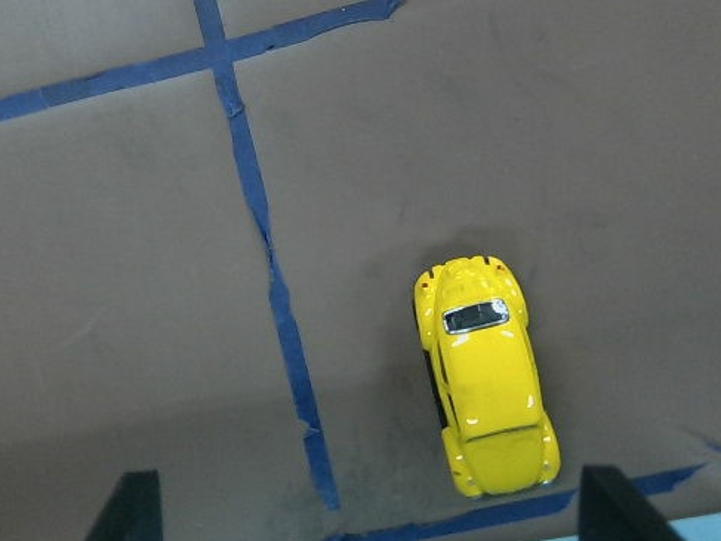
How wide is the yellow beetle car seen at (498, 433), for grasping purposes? 4.4 centimetres
